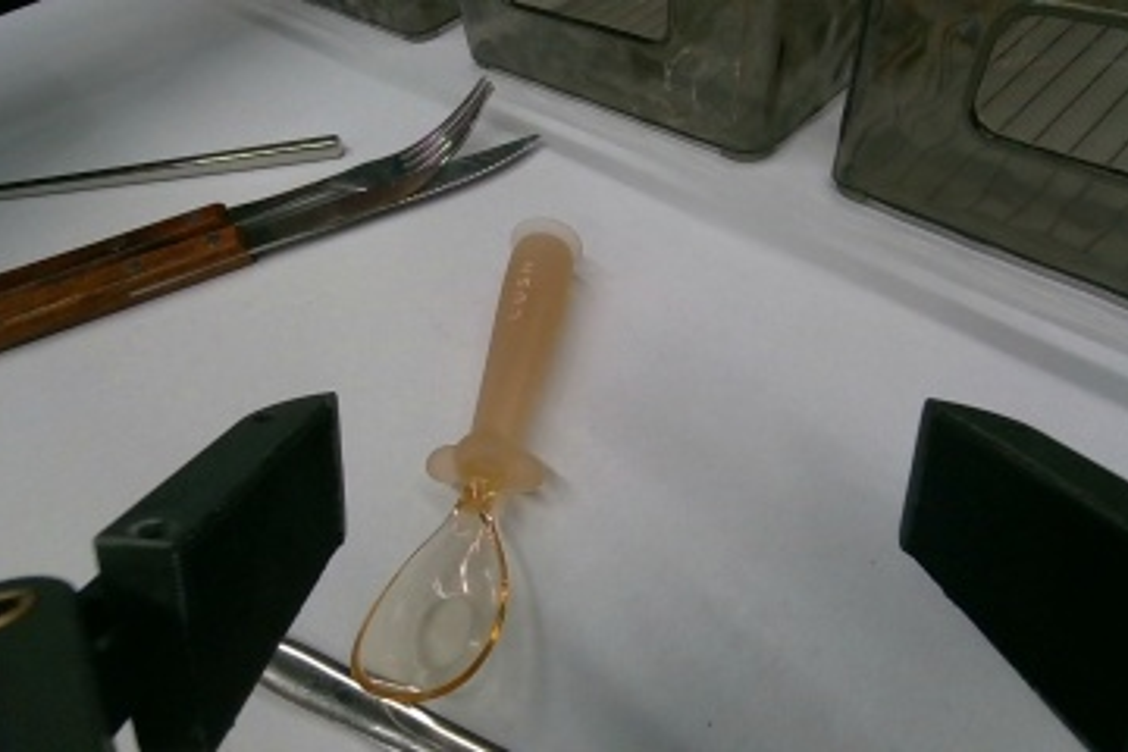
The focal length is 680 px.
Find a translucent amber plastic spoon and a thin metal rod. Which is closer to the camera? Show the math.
Translucent amber plastic spoon: pixel (427, 637), depth ≈ 13.7 cm
Thin metal rod: pixel (321, 148), depth ≈ 26.7 cm
Comparison: 13.7 < 26.7
Closer to the camera: translucent amber plastic spoon
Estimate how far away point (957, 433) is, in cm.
8.2
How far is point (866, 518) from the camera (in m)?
0.140
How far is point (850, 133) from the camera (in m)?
0.192
